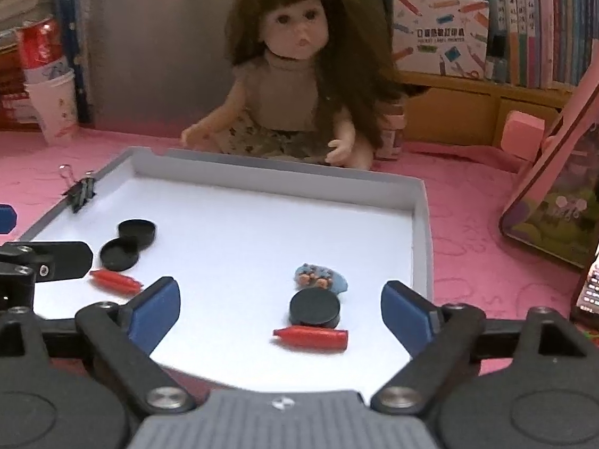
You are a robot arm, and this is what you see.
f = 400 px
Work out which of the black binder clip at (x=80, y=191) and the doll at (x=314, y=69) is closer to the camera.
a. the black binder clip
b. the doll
a.
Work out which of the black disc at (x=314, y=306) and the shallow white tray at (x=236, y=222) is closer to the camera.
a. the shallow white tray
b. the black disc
b.
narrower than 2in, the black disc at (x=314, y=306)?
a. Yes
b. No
a.
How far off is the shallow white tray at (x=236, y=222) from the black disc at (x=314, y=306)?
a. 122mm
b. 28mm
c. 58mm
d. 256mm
a.
